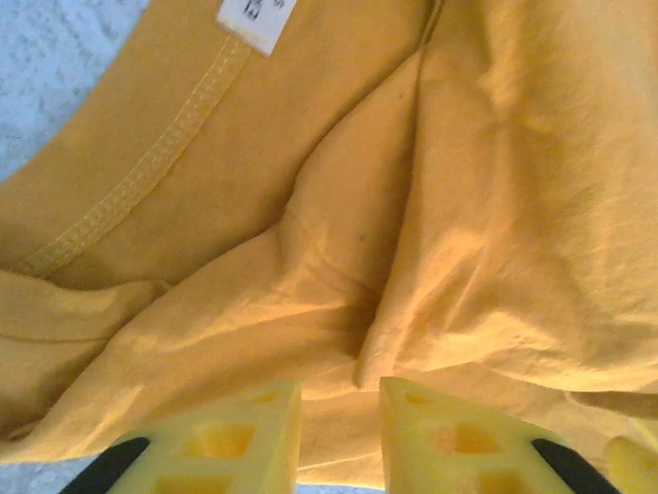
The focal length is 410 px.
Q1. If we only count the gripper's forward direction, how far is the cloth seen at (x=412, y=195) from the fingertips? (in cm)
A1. 5.2 cm.

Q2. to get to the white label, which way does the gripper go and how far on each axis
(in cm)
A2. Left 2.2 cm, up 8.0 cm and forward 5.4 cm.

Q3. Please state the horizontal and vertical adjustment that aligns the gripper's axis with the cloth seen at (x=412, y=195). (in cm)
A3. Right 2.3 cm and up 3.2 cm.

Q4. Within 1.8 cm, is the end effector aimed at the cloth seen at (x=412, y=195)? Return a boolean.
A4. False

